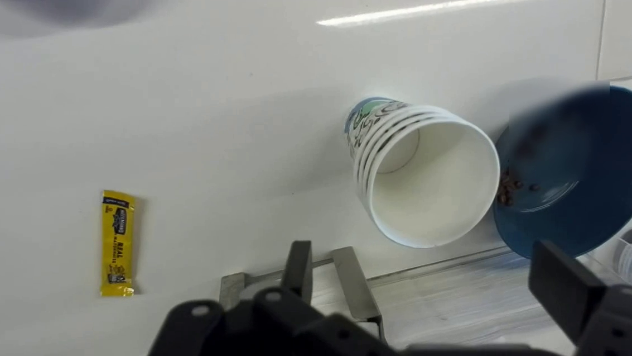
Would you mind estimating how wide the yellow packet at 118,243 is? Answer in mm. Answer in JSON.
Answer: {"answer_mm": 27}
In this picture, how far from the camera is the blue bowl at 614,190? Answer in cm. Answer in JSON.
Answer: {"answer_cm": 42.4}
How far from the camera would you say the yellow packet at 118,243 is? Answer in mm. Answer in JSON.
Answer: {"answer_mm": 370}
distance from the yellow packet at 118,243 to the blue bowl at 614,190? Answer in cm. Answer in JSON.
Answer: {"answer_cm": 48.9}
